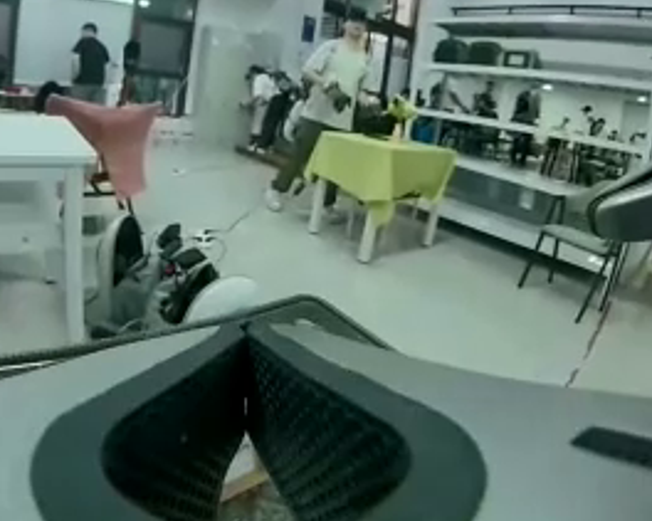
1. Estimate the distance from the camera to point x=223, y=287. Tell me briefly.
The camera depth at point x=223, y=287 is 113 cm.
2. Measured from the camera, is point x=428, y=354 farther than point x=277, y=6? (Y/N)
N
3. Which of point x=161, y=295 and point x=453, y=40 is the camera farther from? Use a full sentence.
As for point x=161, y=295 and point x=453, y=40, the farther away is point x=453, y=40.
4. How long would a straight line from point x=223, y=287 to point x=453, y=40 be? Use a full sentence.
Measured in 3D, the distance from point x=223, y=287 to point x=453, y=40 is 308 cm.
